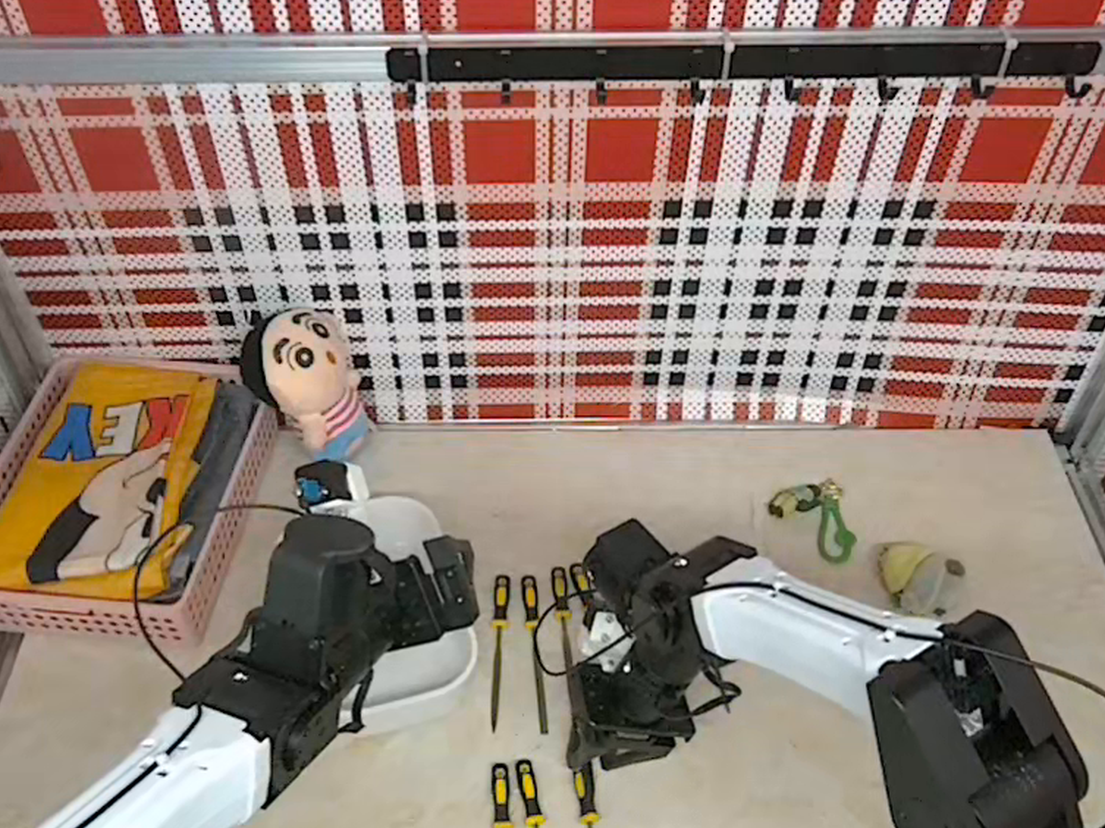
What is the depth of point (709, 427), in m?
1.278
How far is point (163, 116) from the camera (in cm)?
97.8
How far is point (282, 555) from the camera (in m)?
0.637
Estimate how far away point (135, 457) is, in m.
1.103
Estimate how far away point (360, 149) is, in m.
1.014
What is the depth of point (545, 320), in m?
1.193
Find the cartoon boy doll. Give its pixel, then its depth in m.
(294, 360), 1.104 m
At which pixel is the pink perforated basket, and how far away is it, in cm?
(90, 496), 108.6 cm
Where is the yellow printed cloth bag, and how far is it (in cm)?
(106, 486), 109.1 cm
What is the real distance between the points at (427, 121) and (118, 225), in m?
0.337
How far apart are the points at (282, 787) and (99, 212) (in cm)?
69.5
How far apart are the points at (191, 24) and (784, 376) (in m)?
0.721
